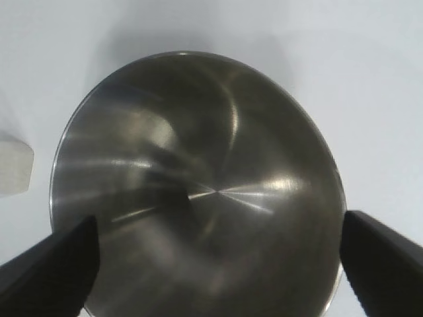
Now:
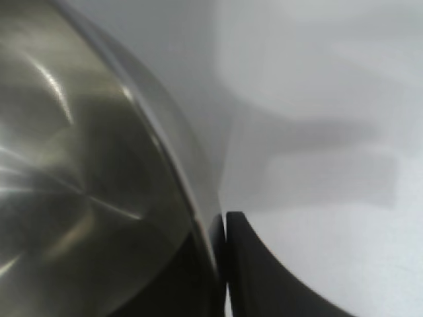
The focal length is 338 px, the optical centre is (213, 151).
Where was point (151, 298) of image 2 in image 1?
on the gripper
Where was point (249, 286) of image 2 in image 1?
on the gripper
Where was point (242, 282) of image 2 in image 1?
on the gripper
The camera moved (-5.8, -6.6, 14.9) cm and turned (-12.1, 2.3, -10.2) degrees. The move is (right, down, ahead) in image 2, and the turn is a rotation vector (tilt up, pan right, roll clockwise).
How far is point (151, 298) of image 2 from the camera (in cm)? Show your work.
Match in image 1: it moves with the camera, so can't triangulate
Estimated depth ≈ 6.9 cm
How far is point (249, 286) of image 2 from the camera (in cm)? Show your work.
Match in image 1: it moves with the camera, so can't triangulate
Estimated depth ≈ 7.3 cm
